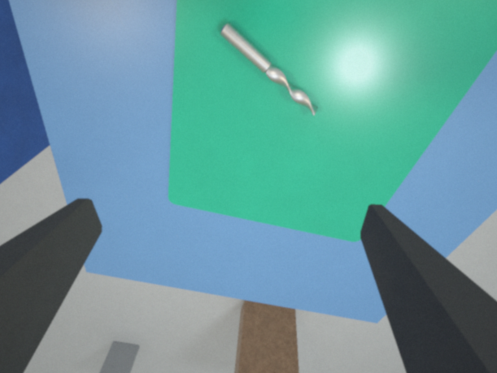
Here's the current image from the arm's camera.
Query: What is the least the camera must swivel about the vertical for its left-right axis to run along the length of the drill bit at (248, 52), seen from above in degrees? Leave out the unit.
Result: 39
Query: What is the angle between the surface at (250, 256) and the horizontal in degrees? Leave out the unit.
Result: 0
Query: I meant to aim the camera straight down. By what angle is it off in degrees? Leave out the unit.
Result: 37
